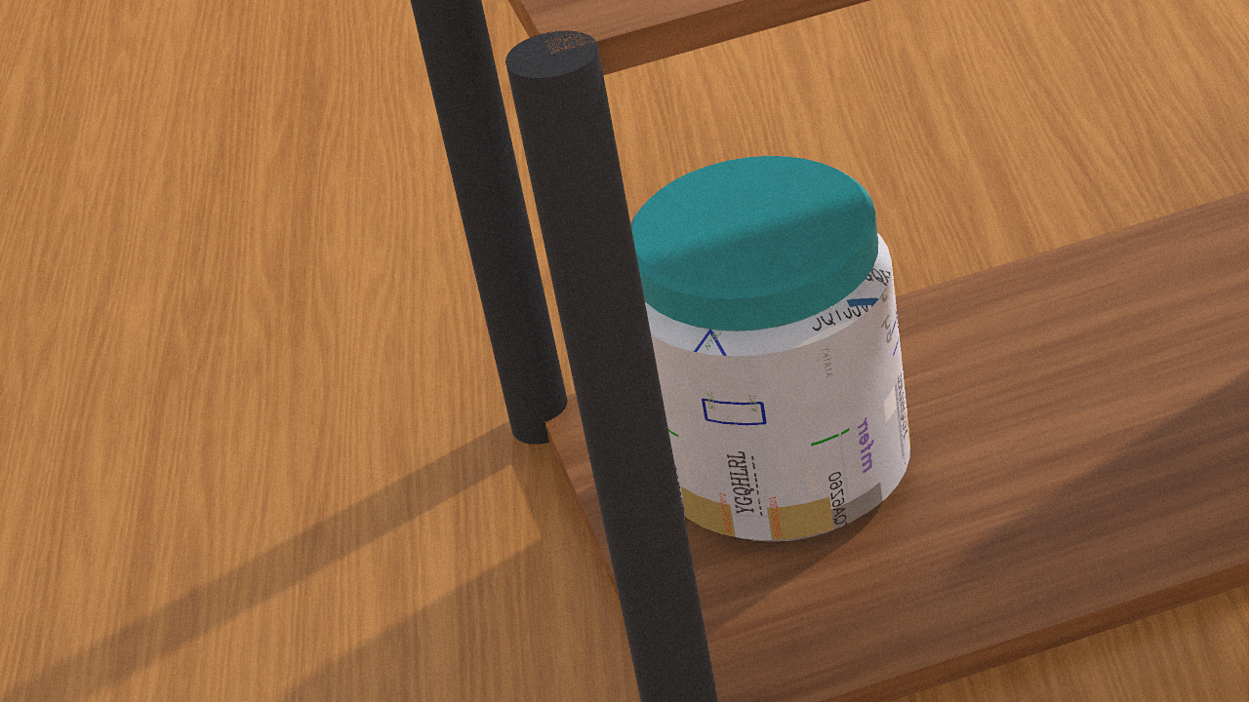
The surface at 20,133 or the jar at 774,346: which one is farther away from the camera? Answer in JSON.
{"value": "surface at 20,133"}
Report the depth value at the surface at 1075,514. In mm, please. Answer in JSON.
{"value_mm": 687}
Depth reading at the surface at 916,697, in mm? Answer in JSON.
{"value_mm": 649}
Which one is closer to the lens, the surface at 584,348 or the surface at 1223,361, in this image? Answer in JSON.
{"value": "surface at 584,348"}
What's the range from the camera to the surface at 1039,638, in mm? Answer in JSON.
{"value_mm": 652}
Please tell me the depth of the surface at 649,676 as seen from the camera. In mm, please. Answer in JSON.
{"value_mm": 608}
